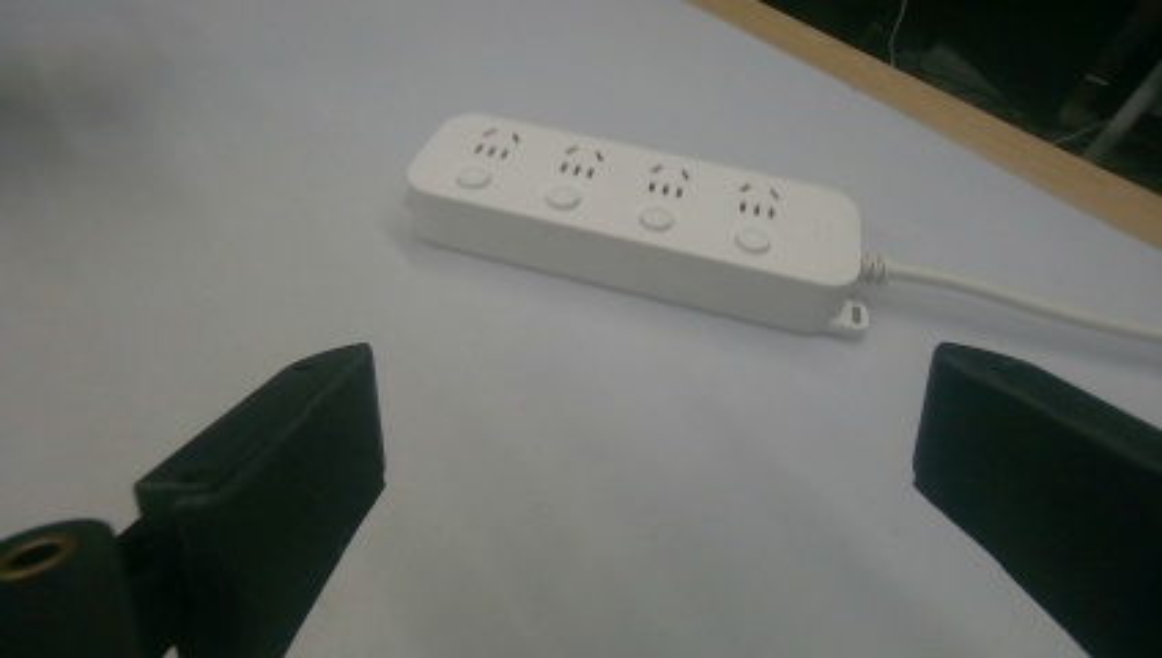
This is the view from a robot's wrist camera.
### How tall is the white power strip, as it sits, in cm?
Approx. 3.3 cm

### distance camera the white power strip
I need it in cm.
Approx. 25.0 cm

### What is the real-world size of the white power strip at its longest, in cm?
Approx. 19.7 cm

